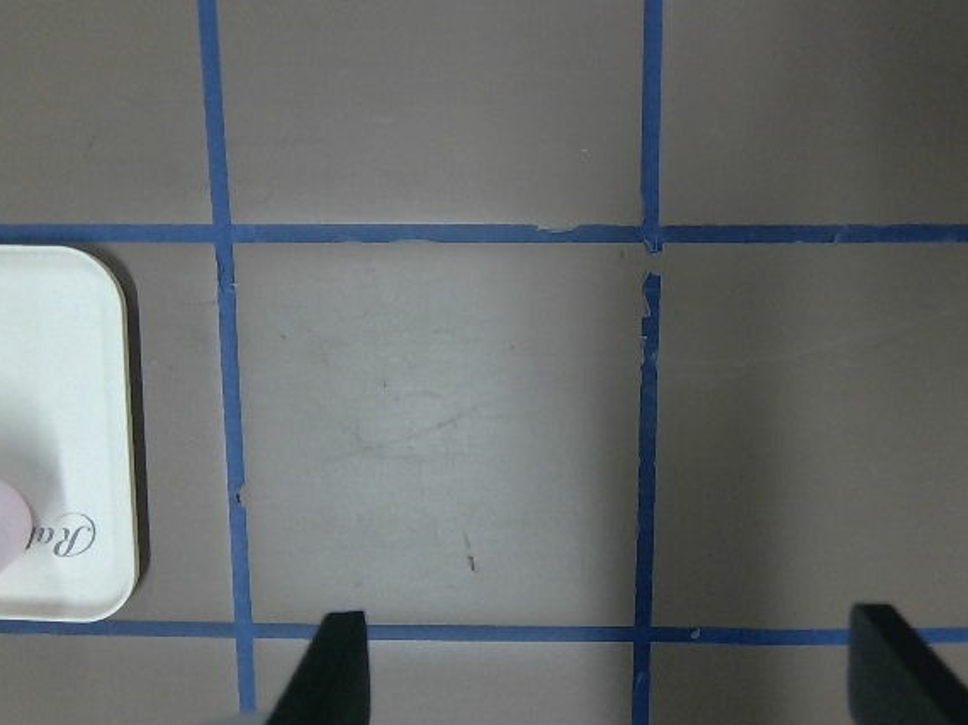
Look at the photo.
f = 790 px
Measured against the claw, the cup lies left.
The approach-axis offset between the TCP and the cup is 28 cm.
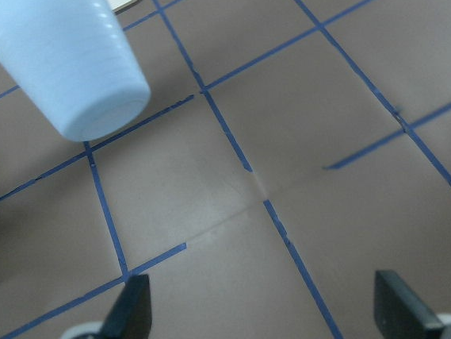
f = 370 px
Measured against the claw, the cup at x=49, y=25 lies left.
The approach-axis offset between the TCP and the cup at x=49, y=25 is 8 cm.
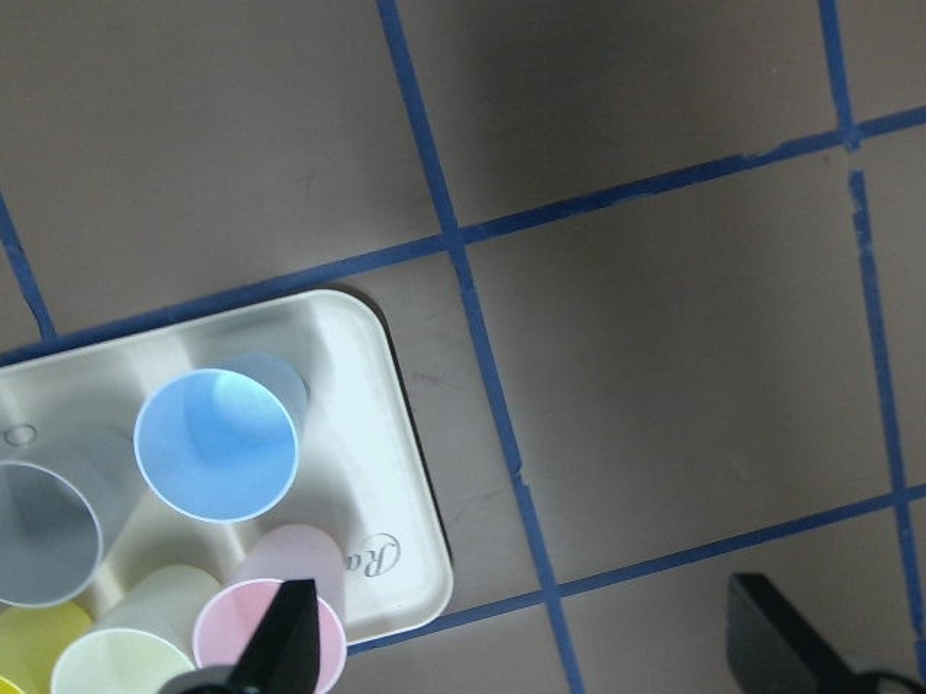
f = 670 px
Measured against the claw, the IKEA cup at x=34, y=635 lies left.
The approach-axis offset between the TCP and the IKEA cup at x=34, y=635 is 20 cm.
